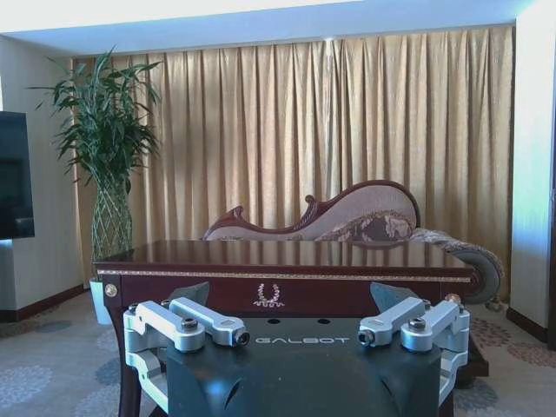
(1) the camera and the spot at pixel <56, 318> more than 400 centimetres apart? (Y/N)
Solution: N
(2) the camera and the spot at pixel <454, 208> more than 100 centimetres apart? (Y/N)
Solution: Y
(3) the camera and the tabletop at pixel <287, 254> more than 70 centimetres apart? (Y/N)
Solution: Y
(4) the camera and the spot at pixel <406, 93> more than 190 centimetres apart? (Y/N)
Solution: Y
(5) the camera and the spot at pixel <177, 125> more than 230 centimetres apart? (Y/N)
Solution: Y
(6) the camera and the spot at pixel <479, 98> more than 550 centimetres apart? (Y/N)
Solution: N
